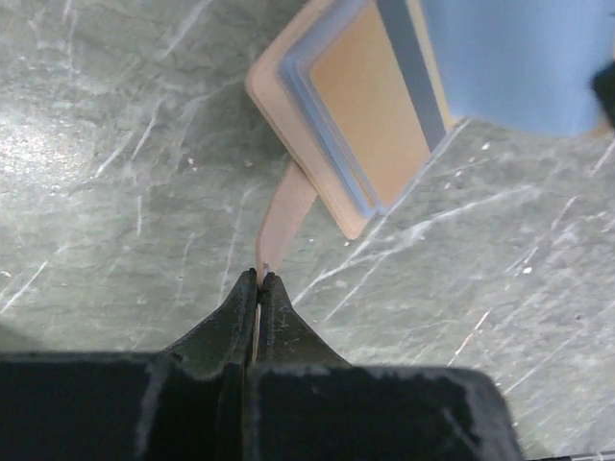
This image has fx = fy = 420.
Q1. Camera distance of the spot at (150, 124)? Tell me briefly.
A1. It's roughly 16.7 cm from the lens.

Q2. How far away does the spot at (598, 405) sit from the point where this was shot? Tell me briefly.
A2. That's 52.8 cm.

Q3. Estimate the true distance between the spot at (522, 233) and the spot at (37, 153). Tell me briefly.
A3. Straight line: 29.1 cm.

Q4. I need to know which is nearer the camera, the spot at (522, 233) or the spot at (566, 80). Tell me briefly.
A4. The spot at (566, 80), it seems.

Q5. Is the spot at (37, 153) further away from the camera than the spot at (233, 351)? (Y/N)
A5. Y.

